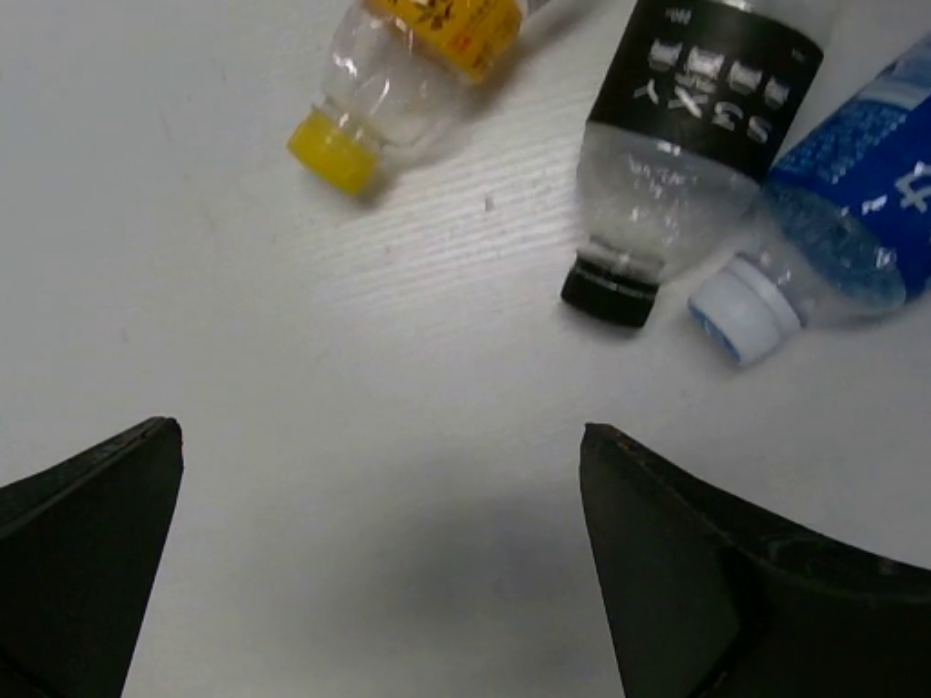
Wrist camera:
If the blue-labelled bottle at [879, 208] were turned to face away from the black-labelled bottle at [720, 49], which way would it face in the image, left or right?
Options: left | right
right
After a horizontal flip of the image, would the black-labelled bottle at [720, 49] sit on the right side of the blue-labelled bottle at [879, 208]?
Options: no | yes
yes
